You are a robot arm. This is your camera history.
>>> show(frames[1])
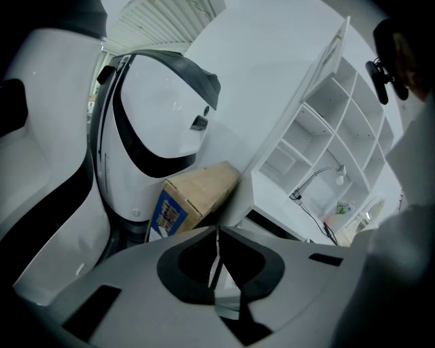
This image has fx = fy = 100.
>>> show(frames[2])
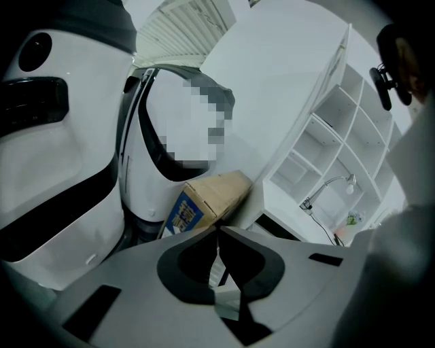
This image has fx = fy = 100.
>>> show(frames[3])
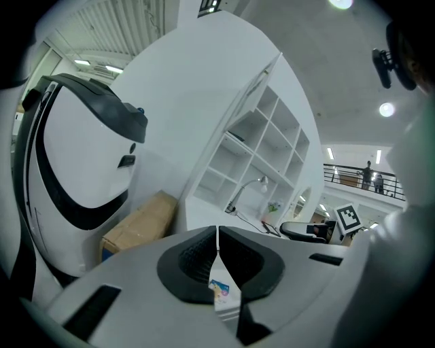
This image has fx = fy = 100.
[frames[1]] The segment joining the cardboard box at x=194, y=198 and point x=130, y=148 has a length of 29.8 centimeters.
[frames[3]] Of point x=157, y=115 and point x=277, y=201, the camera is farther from point x=277, y=201.
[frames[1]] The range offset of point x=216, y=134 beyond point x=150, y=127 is 53.7 centimeters.
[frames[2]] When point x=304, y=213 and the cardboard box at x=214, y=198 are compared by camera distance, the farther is point x=304, y=213.
